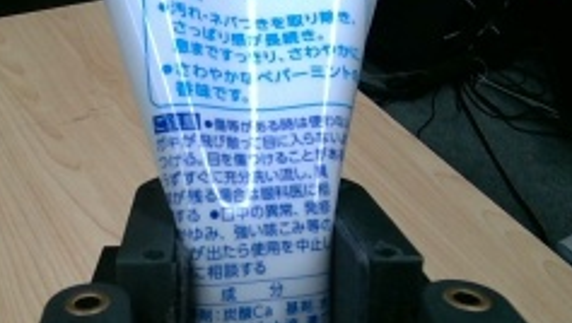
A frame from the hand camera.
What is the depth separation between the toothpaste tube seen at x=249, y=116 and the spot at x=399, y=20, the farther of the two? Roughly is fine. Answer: about 1.43 m
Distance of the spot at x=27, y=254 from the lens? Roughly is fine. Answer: about 0.28 m
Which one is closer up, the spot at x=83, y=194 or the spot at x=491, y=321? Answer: the spot at x=491, y=321
